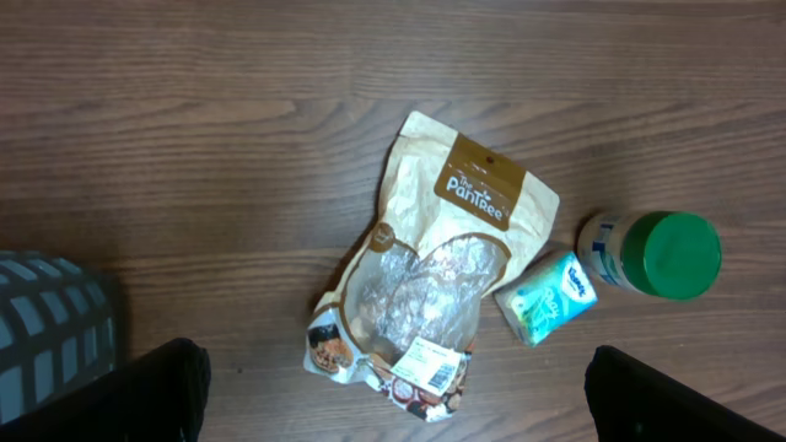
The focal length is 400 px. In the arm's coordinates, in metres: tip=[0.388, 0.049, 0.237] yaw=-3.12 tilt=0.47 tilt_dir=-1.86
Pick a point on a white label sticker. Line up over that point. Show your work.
White label sticker: at (426, 367)
Spot straight below the gripper: (349, 263)
Gap right in the image ≈ 0.058 m
Gap up in the image ≈ -0.078 m
Image right, in the arm's axes = (cos(yaw), sin(yaw)) = (cos(-3.12), sin(-3.12)) = (-1.000, -0.022)
Image up, in the arm's axes = (-sin(yaw), cos(yaw)) = (0.022, -1.000)
Move = gap right × image right + gap up × image up = 0.058 × (-1.000, -0.022) + (-0.078) × (0.022, -1.000) = (-0.060, 0.077) m
Goal = tip + move = (0.388, 0.049) + (-0.060, 0.077) = (0.328, 0.126) m
Length of the move = √((-0.060)² + 0.077²) = 0.098 m
Lined up before the move (within 0.02 m)? 0.098 ≥ 0.02, so no
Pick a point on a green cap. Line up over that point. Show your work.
Green cap: at (672, 255)
Spot straight below the gripper: (349, 263)
Gap right in the image ≈ 0.230 m
Gap up in the image ≈ 0.010 m
Image right, in the arm's axes = (cos(yaw), sin(yaw)) = (cos(-3.12), sin(-3.12)) = (-1.000, -0.022)
Image up, in the arm's axes = (-sin(yaw), cos(yaw)) = (0.022, -1.000)
Move = gap right × image right + gap up × image up = 0.230 × (-1.000, -0.022) + 0.010 × (0.022, -1.000) = (-0.230, -0.015) m
Goal = tip + move = (0.388, 0.049) + (-0.230, -0.015) = (0.158, 0.034) m
Length of the move = √((-0.230)² + (-0.015)²) = 0.230 m
Lined up before the move (within 0.02 m)? 0.230 ≥ 0.02, so no
